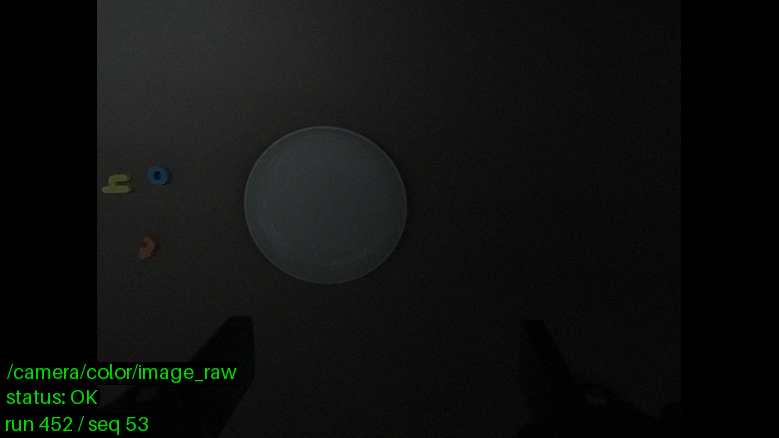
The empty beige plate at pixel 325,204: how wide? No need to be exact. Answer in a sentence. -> I'd say 201 mm.
